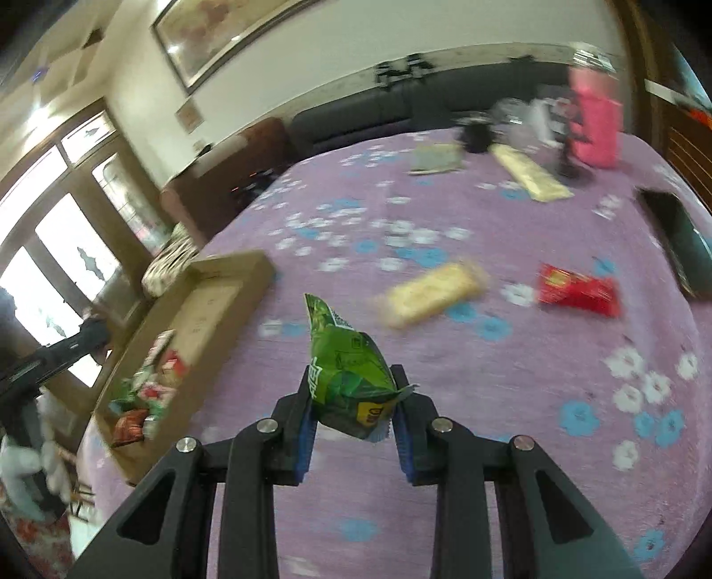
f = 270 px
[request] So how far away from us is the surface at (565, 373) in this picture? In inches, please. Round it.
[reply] Approximately 5 inches.
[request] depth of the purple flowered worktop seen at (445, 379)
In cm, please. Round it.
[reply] Approximately 17 centimetres.
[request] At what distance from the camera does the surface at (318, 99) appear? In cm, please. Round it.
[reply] Approximately 141 centimetres.
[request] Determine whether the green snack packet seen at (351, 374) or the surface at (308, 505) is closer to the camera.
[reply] The green snack packet seen at (351, 374).
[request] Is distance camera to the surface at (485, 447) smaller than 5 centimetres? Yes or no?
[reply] No.
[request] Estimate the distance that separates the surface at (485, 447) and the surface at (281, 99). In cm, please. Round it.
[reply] Approximately 209 centimetres.
